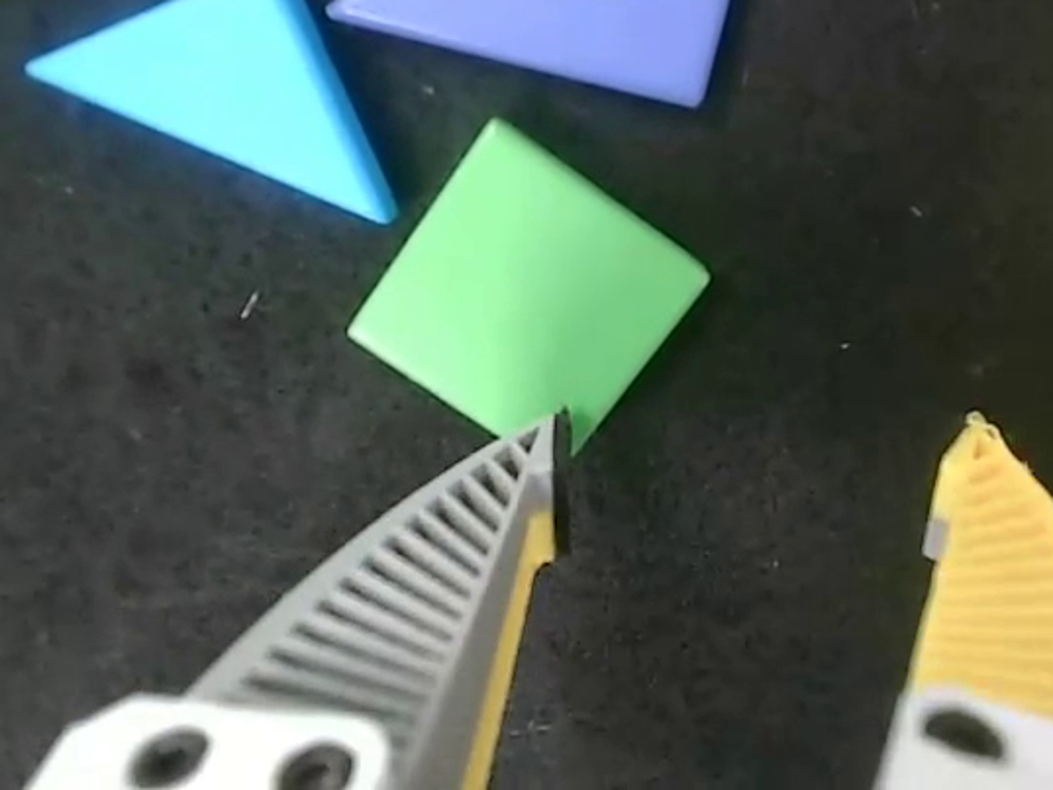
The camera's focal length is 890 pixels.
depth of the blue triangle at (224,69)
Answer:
10.9cm.
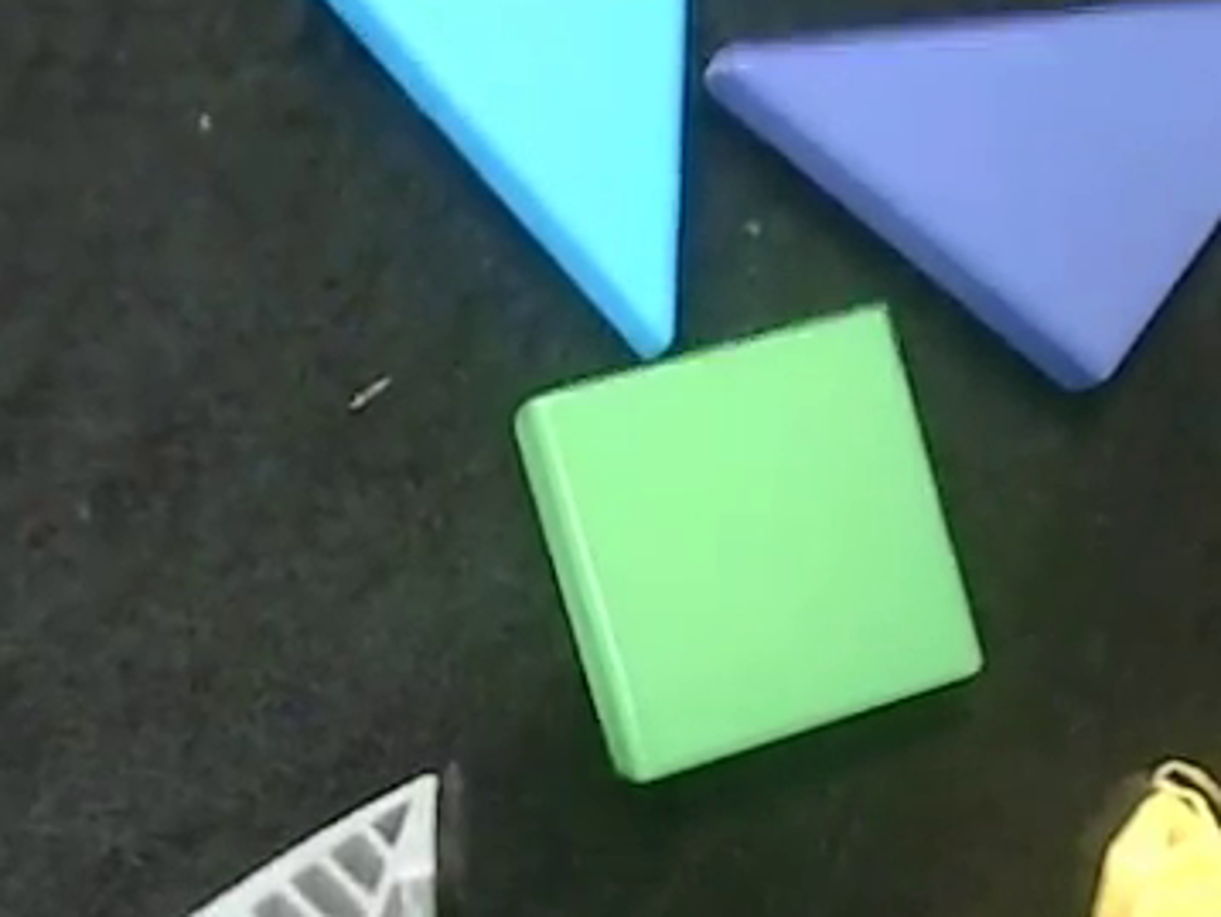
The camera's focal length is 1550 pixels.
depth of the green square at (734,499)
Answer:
13.9cm.
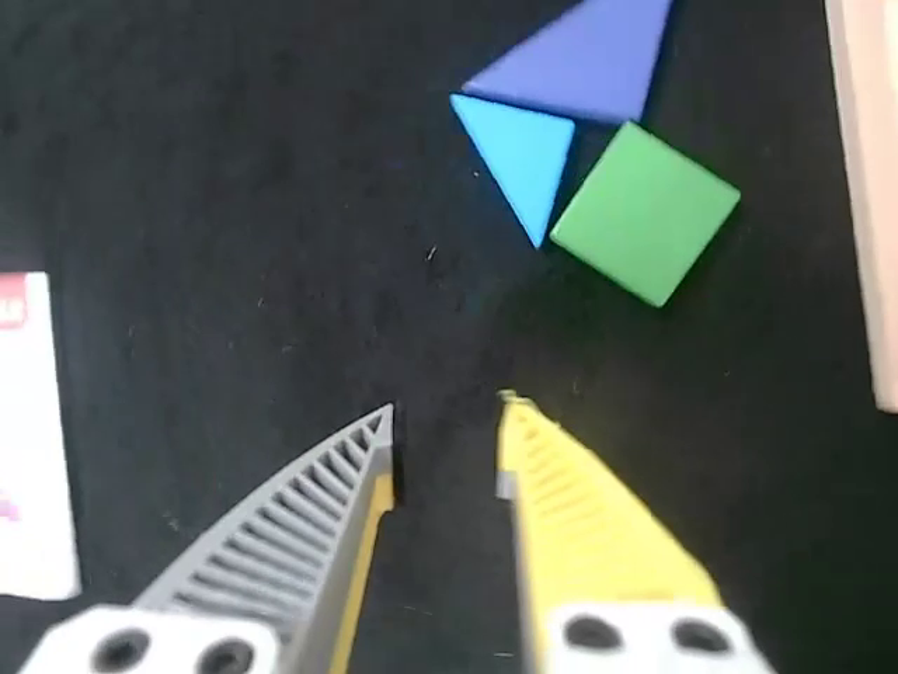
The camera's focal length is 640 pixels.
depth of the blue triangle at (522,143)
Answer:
17.1cm.
